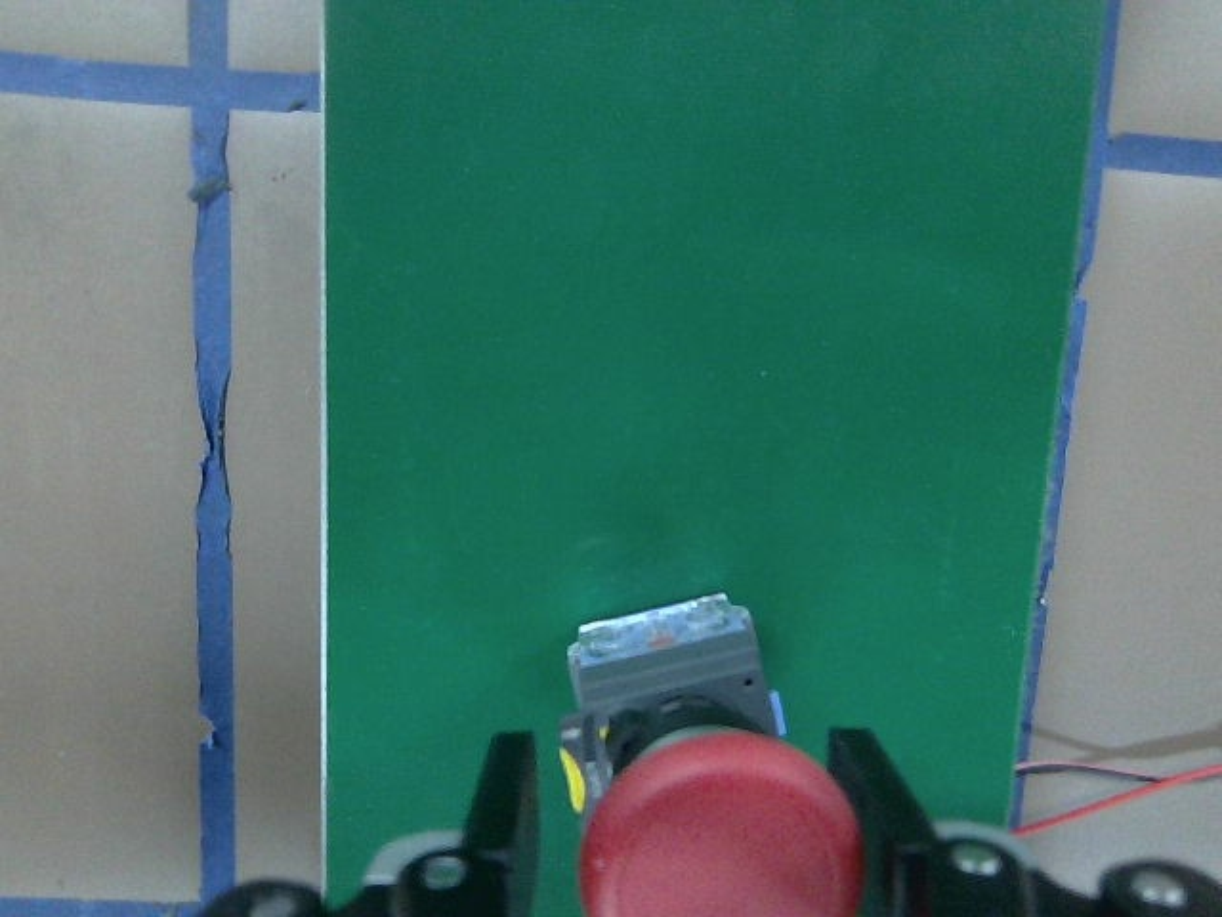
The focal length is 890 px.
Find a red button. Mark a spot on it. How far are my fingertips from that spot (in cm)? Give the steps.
Where the fingertips would meet: pixel (680, 778), depth ≈ 16.0 cm
Red button: pixel (722, 822), depth ≈ 12.3 cm
Ahead = object depth − fingertip depth = 12.3 − 16.0 = -3.7 cm
Right of the fingertips ≈ 0.3 cm
Down from the fingertips ≈ -0.7 cm
Total distance = √(ahead² + right² + down²) = √((-3.7)² + 0.3² + (-0.7)²) = 3.8 cm
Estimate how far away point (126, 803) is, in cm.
25.9
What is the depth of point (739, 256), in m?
0.176
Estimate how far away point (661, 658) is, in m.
0.163
